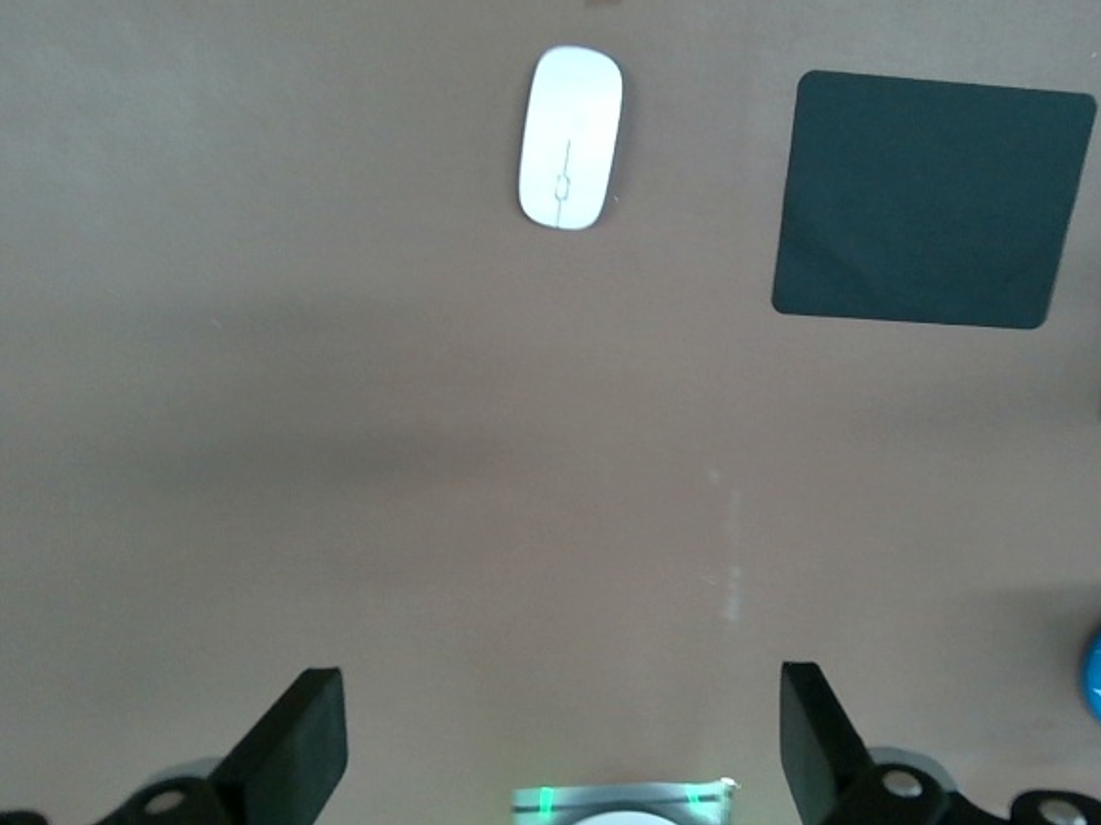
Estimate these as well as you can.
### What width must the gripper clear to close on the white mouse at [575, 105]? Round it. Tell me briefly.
The breadth of the white mouse at [575, 105] is about 0.06m.

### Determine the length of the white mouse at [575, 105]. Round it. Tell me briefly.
The physical length of the white mouse at [575, 105] comes to roughly 0.11m.

